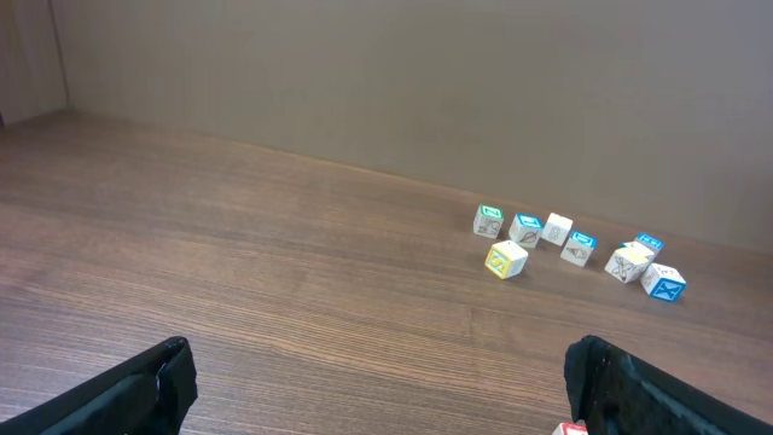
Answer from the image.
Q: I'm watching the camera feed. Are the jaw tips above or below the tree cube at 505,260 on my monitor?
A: below
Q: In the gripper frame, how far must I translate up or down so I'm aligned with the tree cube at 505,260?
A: down by 157 millimetres
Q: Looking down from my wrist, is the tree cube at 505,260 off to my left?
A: no
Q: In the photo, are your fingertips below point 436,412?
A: no
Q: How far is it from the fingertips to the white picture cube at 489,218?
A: ~424 millimetres
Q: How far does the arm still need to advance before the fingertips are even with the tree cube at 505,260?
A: ~294 millimetres
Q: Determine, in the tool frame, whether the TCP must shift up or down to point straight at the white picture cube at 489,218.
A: down
